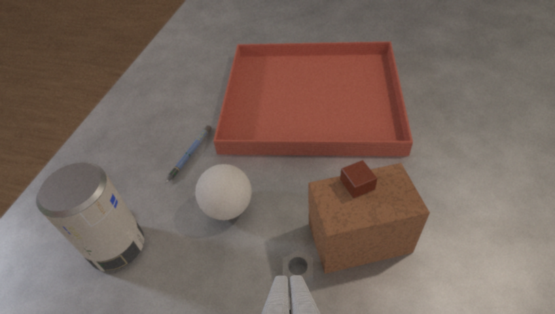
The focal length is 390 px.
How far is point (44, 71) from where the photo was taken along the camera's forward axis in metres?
2.133

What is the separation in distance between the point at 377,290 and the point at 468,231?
13.2 cm

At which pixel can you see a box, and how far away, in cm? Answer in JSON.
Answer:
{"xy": [366, 219], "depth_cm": 36.8}

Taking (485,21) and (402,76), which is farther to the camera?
(485,21)

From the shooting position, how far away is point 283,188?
50.2cm

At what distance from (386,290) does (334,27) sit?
522 mm

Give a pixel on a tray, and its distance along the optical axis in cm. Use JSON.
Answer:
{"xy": [314, 101], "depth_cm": 60.6}

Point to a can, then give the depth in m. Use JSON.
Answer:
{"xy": [91, 215], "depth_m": 0.364}

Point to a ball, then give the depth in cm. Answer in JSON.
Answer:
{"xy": [223, 191], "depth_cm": 43.0}

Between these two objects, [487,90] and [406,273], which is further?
[487,90]

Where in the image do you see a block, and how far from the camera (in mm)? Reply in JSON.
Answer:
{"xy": [358, 178], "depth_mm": 376}

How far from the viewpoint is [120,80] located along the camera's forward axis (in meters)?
0.681

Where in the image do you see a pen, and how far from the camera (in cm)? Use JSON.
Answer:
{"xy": [188, 153], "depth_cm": 54.4}

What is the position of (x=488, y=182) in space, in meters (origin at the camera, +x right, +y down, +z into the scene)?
(0.266, 0.033, 0.487)

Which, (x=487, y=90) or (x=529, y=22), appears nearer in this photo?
(x=487, y=90)

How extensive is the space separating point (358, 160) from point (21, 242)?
43.9 cm

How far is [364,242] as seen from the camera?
0.386 metres

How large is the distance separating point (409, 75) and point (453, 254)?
322 mm

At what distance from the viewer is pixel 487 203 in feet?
1.531

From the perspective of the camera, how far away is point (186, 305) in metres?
0.409

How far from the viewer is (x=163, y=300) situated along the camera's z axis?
0.414m

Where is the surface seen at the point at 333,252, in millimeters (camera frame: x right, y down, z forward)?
(56, 97, 388)

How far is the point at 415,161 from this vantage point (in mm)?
517
